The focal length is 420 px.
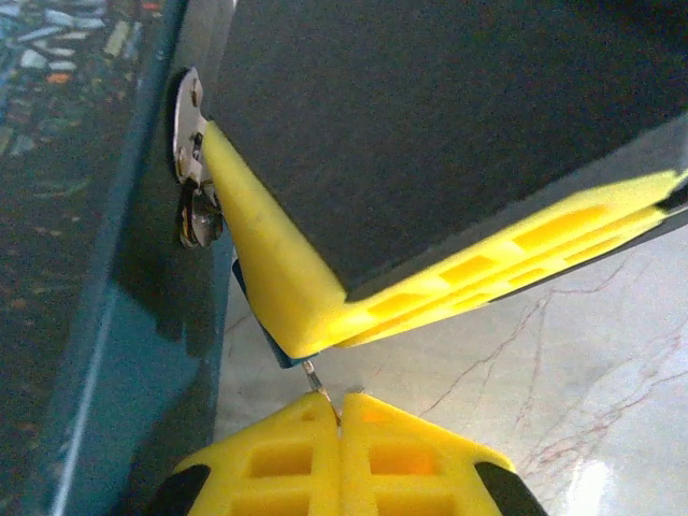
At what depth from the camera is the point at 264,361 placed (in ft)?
0.386

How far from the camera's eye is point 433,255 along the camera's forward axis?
0.039 metres

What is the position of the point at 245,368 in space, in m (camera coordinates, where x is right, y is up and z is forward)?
(-0.025, -0.030, 0.116)

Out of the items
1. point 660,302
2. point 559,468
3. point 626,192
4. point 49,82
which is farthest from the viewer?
point 660,302

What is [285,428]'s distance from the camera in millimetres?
75

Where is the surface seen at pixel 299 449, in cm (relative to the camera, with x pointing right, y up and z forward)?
(-0.7, -3.2, 7.2)

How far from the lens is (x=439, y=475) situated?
6.2cm

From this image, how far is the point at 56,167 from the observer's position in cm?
5.5

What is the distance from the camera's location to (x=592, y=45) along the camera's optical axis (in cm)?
3.2

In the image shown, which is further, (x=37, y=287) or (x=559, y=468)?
(x=559, y=468)

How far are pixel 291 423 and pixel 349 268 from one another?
4.6cm

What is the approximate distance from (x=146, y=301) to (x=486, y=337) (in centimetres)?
9.7

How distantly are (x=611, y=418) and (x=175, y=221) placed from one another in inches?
4.85

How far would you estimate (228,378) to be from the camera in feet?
0.377

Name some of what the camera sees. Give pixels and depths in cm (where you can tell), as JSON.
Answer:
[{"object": "padlock", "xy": [272, 346]}, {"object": "key", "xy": [313, 374], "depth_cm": 11.3}, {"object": "silvery hasp", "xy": [190, 130], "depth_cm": 6.9}]

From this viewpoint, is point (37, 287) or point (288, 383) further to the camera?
point (288, 383)

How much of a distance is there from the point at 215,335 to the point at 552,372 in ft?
0.312

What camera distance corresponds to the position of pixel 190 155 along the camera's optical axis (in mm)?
71
